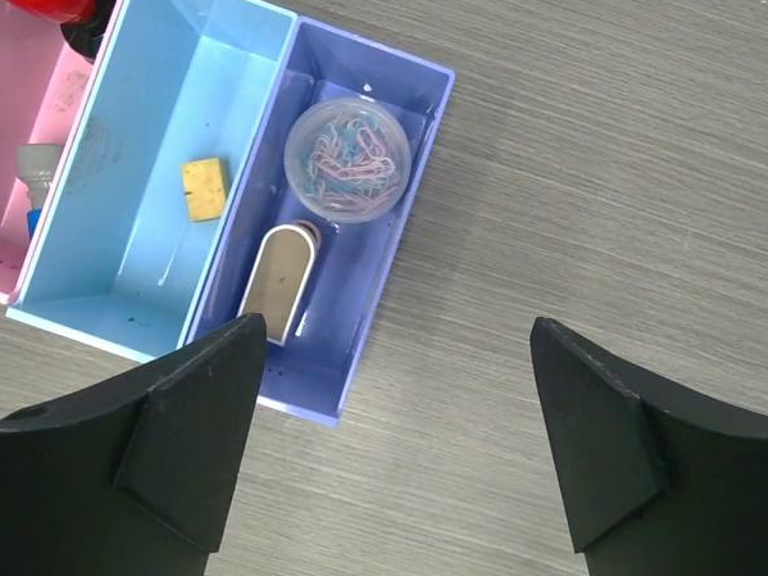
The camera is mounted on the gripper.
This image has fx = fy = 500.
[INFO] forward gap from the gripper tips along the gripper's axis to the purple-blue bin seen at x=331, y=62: 163 mm
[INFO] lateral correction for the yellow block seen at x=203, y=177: left
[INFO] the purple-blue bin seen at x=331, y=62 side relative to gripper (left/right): left
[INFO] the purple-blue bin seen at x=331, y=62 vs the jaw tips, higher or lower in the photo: higher
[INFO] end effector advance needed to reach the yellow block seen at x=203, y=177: 130 mm
